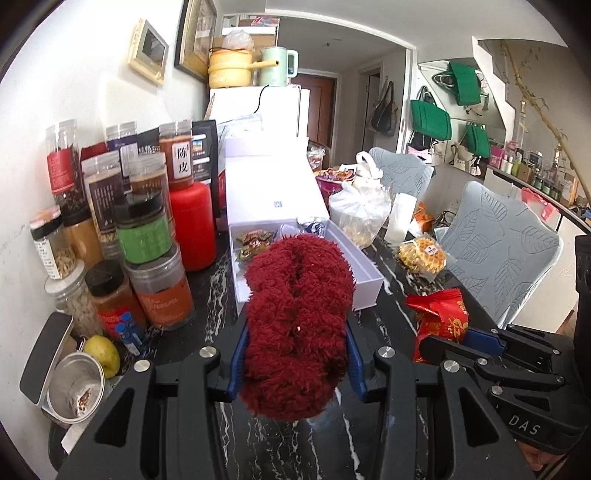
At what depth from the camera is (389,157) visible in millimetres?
940

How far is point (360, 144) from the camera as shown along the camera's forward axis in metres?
3.012

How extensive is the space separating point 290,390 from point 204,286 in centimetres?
33.5

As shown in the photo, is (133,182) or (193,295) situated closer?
(133,182)

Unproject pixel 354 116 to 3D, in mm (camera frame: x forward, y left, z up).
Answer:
(2915, -906, 2022)

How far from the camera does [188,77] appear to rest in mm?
715

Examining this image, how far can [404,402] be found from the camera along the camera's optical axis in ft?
0.168

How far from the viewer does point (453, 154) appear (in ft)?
6.192

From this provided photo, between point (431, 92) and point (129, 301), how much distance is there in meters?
2.582

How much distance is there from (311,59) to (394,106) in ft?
5.380

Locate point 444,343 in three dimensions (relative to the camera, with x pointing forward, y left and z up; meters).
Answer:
(0.111, -0.095, -0.059)

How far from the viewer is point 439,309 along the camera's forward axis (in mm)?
132

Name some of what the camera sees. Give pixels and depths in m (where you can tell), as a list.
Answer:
- fluffy dark red cloth [297,317]: 0.096 m
- red bottle [192,225]: 0.357 m
- open white box [363,274]: 0.385 m
- lemon [103,353]

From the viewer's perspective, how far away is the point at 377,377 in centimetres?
6.9

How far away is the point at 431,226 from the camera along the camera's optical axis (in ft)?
6.346

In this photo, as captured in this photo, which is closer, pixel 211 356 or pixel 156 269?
pixel 211 356

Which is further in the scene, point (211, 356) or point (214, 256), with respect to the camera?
point (214, 256)

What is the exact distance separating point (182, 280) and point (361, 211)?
0.374 metres
